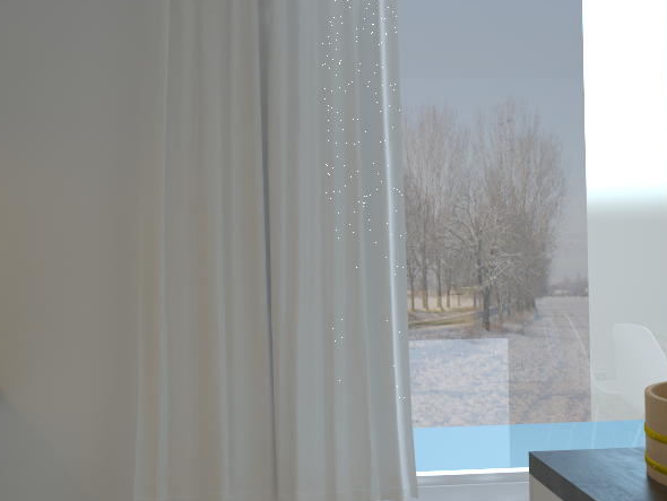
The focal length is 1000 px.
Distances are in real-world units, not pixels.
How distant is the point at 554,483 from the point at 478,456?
51.3 inches

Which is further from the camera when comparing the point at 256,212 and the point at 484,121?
the point at 484,121

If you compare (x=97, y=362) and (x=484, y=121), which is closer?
(x=97, y=362)

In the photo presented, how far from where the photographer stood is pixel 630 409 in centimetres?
308

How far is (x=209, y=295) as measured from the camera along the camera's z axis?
9.03 ft

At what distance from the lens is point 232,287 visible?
2771mm

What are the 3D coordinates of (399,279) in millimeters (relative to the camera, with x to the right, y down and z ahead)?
(190, 84, 2884)

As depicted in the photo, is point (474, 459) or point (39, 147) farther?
point (474, 459)

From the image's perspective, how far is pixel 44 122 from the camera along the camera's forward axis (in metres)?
2.79

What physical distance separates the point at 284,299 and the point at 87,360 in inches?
22.9

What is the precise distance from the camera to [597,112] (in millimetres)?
3057

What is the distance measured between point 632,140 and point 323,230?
1.03 m

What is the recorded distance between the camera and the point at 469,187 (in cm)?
302

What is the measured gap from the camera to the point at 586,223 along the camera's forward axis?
306 centimetres

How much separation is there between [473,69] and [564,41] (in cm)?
30

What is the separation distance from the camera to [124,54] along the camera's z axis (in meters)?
2.81

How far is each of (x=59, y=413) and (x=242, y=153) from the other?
0.89 m

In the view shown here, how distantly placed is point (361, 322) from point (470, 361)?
0.43 meters

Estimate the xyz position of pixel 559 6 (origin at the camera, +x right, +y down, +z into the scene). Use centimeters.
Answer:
(69, -75, 304)

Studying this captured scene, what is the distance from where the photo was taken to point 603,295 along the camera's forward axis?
3.07 metres

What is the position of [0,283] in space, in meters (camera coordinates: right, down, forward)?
(-0.92, 0.09, 2.79)
